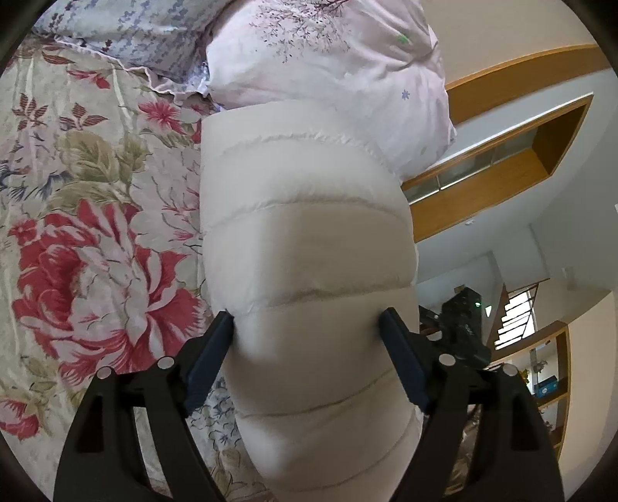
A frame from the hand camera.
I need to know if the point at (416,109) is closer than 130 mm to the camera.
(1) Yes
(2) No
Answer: 2
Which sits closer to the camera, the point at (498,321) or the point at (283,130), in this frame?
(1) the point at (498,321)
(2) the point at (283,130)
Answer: 2
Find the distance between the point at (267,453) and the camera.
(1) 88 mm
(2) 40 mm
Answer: 1
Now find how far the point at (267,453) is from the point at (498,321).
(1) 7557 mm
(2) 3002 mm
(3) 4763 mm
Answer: 3
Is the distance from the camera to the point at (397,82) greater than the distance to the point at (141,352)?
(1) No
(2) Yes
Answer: 2
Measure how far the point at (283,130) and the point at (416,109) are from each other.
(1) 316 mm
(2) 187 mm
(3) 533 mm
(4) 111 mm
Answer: 1
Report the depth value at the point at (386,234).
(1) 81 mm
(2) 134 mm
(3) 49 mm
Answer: 2
